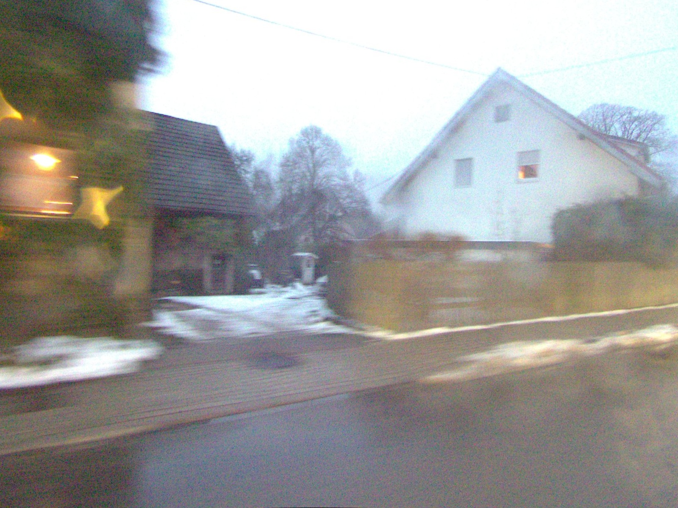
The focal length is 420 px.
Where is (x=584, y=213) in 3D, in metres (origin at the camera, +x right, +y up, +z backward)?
(7.15, 1.12, -12.61)

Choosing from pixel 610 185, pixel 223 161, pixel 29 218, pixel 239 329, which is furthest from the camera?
pixel 223 161

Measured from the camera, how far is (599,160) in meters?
16.7

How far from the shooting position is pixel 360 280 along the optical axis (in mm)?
8229

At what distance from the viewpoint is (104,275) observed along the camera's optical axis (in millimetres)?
6232

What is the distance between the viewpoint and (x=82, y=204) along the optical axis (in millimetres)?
6048

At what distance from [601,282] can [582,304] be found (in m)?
0.96

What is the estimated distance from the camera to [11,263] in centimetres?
538

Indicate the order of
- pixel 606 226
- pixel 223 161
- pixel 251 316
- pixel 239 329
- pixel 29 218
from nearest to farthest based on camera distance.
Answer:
1. pixel 29 218
2. pixel 239 329
3. pixel 251 316
4. pixel 606 226
5. pixel 223 161

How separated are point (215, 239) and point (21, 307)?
45.0 ft

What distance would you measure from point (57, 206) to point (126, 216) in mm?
937

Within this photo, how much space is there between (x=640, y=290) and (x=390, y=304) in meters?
9.07

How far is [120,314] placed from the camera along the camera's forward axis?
638cm

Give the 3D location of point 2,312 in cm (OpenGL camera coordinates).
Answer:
(-415, -69, -494)

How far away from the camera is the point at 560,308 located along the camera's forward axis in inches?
391

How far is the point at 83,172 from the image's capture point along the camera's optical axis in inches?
239

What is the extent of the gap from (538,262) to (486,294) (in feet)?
5.96

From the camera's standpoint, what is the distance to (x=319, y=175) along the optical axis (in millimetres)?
27943

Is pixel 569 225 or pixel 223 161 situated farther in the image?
pixel 223 161

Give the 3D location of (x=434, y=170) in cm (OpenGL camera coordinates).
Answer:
(466, 395, -2092)

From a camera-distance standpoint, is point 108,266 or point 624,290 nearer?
point 108,266

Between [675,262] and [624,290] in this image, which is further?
[675,262]

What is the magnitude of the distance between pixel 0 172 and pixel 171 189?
43.9 ft
